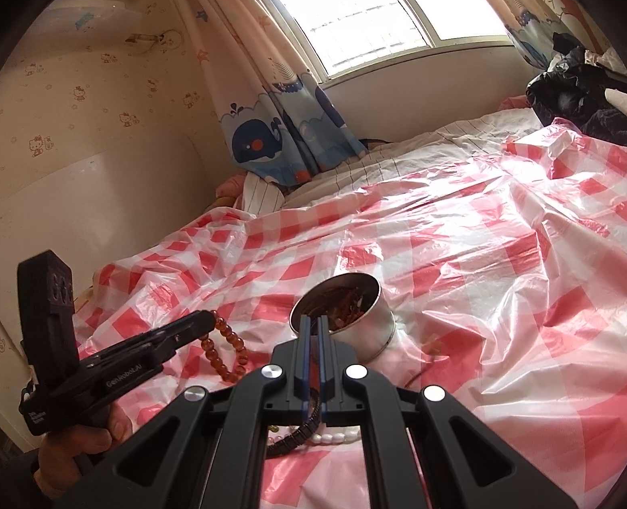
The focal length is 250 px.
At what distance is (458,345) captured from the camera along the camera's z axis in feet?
0.542

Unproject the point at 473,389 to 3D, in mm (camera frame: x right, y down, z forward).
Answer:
(110, 91, 124)

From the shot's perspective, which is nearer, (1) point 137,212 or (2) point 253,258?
(2) point 253,258

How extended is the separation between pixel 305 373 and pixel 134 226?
108.8 cm

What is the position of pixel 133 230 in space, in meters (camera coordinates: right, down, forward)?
(-0.755, -0.108, 0.835)

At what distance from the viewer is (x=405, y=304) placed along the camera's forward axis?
241 millimetres

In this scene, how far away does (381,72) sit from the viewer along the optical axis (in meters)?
0.876

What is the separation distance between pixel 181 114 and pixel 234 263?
1160 mm

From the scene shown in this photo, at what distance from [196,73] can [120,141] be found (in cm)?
61.6

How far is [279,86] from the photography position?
881mm

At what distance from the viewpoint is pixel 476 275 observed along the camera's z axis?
210mm

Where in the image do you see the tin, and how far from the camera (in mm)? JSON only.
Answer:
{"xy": [361, 328], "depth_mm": 200}

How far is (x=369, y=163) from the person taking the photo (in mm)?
885

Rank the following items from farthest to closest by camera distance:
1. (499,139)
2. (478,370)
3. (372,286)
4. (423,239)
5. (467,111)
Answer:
(467,111)
(499,139)
(423,239)
(372,286)
(478,370)

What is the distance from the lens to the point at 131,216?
83.9 centimetres

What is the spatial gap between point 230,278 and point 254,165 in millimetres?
591

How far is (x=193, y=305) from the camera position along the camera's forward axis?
48.3 cm

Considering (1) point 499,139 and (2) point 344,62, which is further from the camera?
(2) point 344,62
